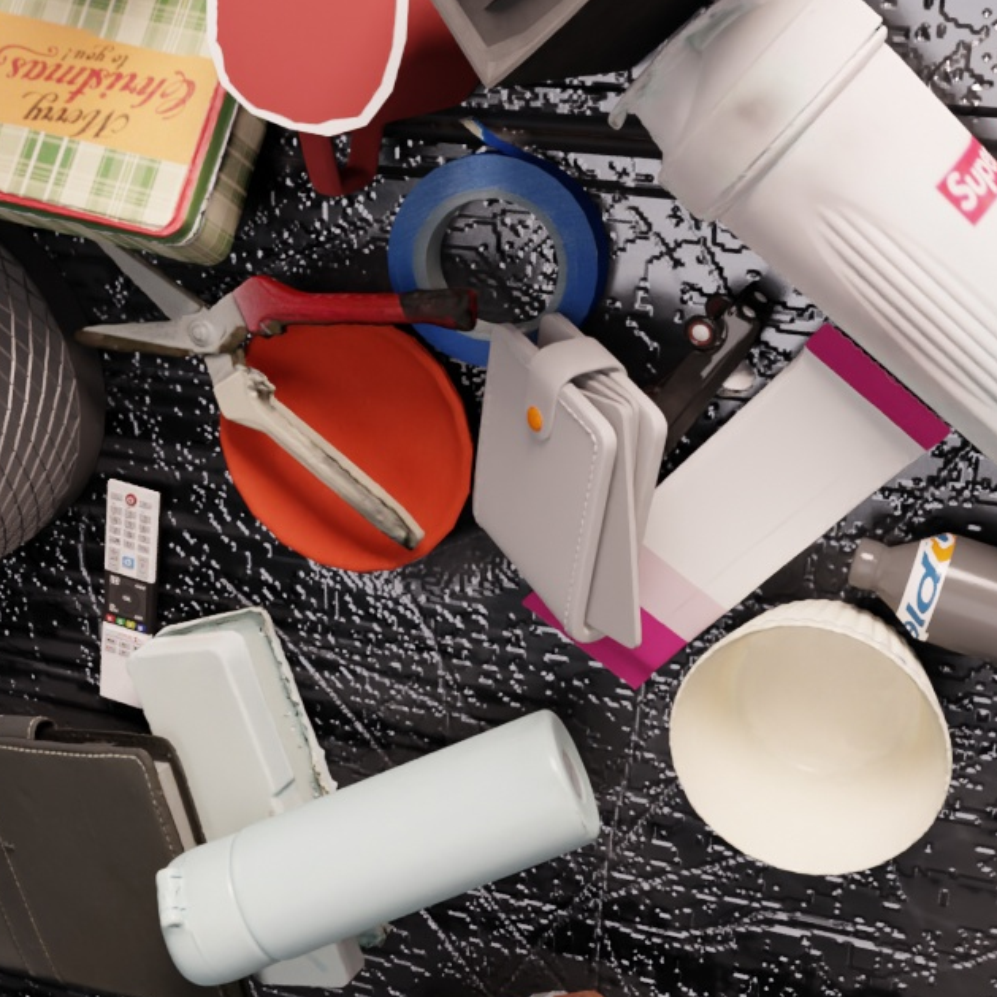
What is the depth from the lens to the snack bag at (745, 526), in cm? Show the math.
Edge pixels: (596, 661), (891, 375)
True size across the view ≈ 17.4 cm
Apparent size = sqrt((891 - 596)^2 + (661 - 375)^2) = 411 px
Focal length ≈ 1450 px
Depth = focal length * true size / apparent size = 1450 * 17.4 / 411 = 61.4 cm
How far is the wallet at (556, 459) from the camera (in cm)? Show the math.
Edge pixels: (594, 339), (561, 628)
True size across the view ≈ 11.8 cm
Apparent size = sqrt((594 - 561)^2 + (628 - 339)^2) = 291 px
Depth = focal length * true size / apparent size = 1450 * 11.8 / 291 = 58.8 cm
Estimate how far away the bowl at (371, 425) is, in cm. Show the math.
Edge pixels: (221, 449), (473, 449)
True size across the view ≈ 11.3 cm
Apparent size = 473 - 221 = 252 px
Depth = focal length * true size / apparent size = 1450 * 11.3 / 252 = 65.0 cm
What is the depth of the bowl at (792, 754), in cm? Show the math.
Edge pixels: (668, 737), (950, 737)
True size across the view ≈ 12.0 cm
Apparent size = 950 - 668 = 282 px
Depth = focal length * true size / apparent size = 1450 * 12.0 / 282 = 61.7 cm
